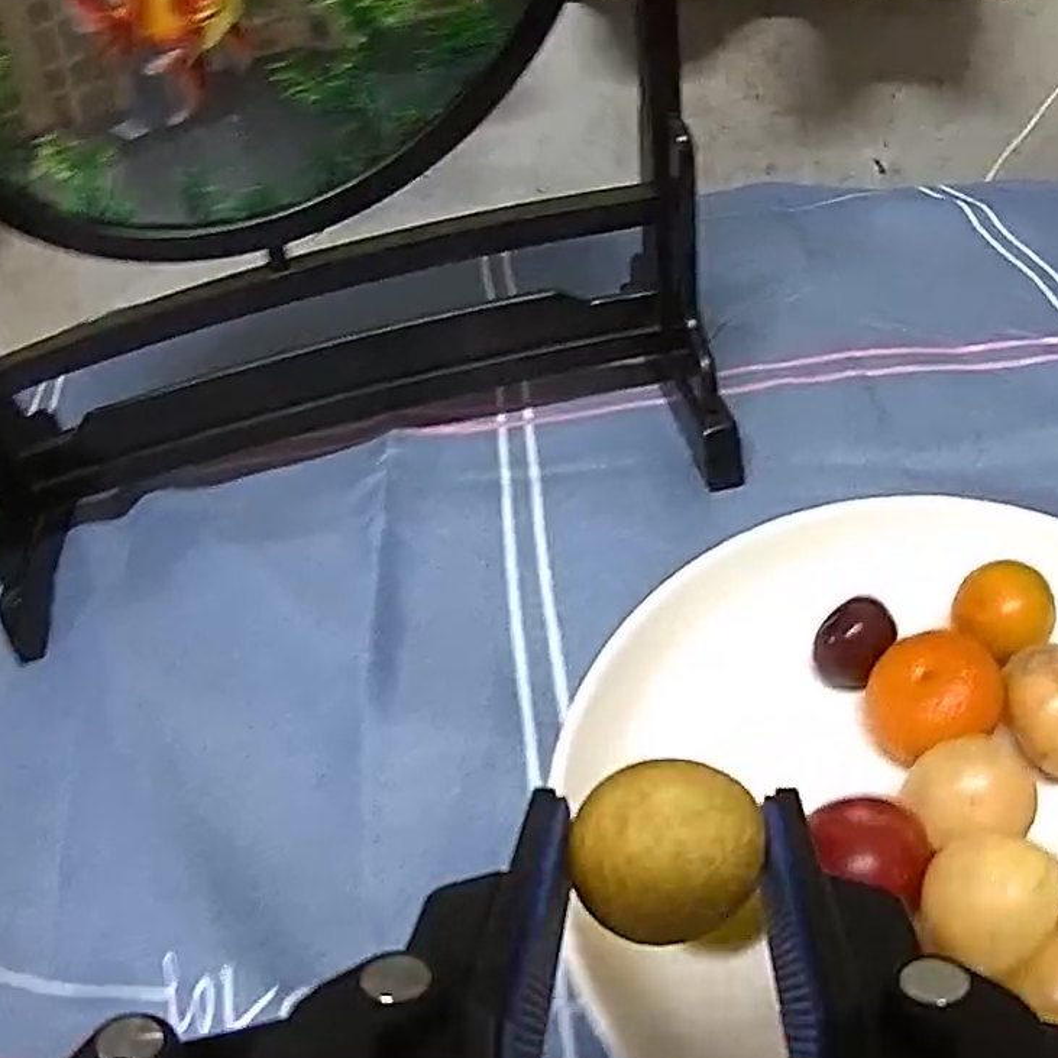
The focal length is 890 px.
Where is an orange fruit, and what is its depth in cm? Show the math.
Location: (937, 682)
Endpoints: (866, 718), (997, 664)
Apparent span = √((997 - 866)² + (718 - 664)²) = 142 px
True span ≈ 4.5 cm
Distance from the camera = focal length × true span / apparent span = 890 × 4.5 / 142 = 28.2 cm
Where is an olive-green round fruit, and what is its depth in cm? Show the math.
Location: (663, 840)
Endpoints: (569, 852), (763, 852)
Apparent span = 763 - 569 = 194 px
True span ≈ 2.5 cm
Distance from the camera = focal length × true span / apparent span = 890 × 2.5 / 194 = 11.5 cm
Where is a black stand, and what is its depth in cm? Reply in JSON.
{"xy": [36, 466], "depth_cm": 35.8}
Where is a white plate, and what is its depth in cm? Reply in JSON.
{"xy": [704, 676], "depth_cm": 29.6}
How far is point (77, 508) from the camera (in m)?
0.40
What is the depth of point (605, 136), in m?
0.95
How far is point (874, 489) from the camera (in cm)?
37.2
